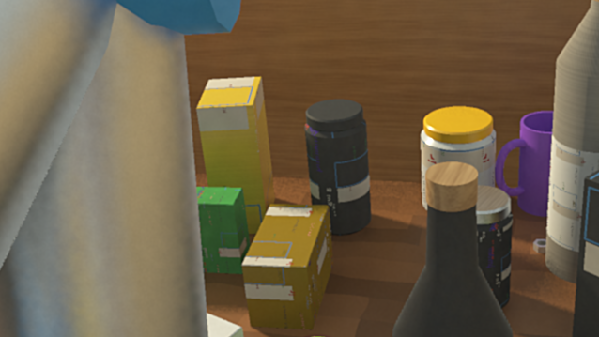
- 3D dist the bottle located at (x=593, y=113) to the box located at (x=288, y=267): 32.8 centimeters.
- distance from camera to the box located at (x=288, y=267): 82.2 centimeters.
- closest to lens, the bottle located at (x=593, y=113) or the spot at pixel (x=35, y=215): The spot at pixel (x=35, y=215).
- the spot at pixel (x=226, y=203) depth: 91.8 centimeters.
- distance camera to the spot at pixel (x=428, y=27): 121.3 centimeters.
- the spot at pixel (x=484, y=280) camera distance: 51.2 centimeters.
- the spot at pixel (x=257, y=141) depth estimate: 97.8 centimeters.
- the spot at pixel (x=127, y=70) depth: 27.0 centimeters.
